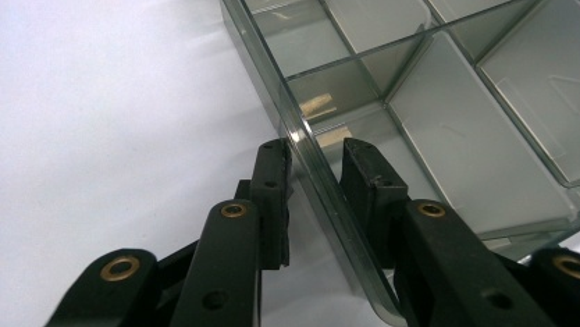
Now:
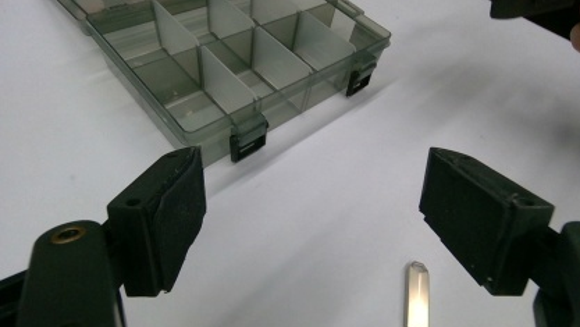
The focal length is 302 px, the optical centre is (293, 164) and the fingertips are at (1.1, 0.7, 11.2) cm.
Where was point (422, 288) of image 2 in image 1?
out of view
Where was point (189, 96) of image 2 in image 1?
[357, 113]
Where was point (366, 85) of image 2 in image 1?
out of view
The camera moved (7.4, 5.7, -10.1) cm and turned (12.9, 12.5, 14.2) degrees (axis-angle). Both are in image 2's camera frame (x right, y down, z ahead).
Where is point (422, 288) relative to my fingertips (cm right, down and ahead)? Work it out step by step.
In image 1: out of view, so can't triangulate
Estimated depth ≈ 17.3 cm
Right of the camera = (x - centre x) · depth / focal length = (422 - 293) · 17.3 / 302 = 7.4 cm
Down from the camera = (y - centre y) · depth / focal length = (288 - 164) · 17.3 / 302 = 7.1 cm
From the fingertips = (right, down, depth) - fingertips = (7.4, 7.1, 17.3) - (1.1, 0.7, 11.2) = (6.3, 6.4, 6.1) cm
Between the fingers? no
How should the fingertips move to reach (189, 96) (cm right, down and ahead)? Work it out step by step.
In image 1: (357, 113)
Lens distortion: small
Corrected for the turn = (357, 113) rotated by (-12.9, -12.5, -14.2) degrees = (284, 176)
Shift in x = 284 - 189 = 95 px
Pixels from centre = 284 - 293 = -9 px
Depth = (focal length · move right - pixels from centre · move ahead) / shift = (302 · 7.4 - (-9) · (-10.1)) / 95 = (2234.8 - 90.9) / 95 = 2143.9 / 95 = 22.6 cm
Right of the camera = (x - centre x) · depth / focal length = (189 - 293) · 22.6 / 302 = -7.8 cm
Down from the camera = (y - centre y) · depth / focal length = (96 - 164) · 22.6 / 302 = -5.1 cm
From the fingertips = (right, down, depth) - fingertips = (-7.8, -5.1, 22.6) - (1.1, 0.7, 11.2) = (-8.9, -5.8, 11.4) cm
Between the fingers? no
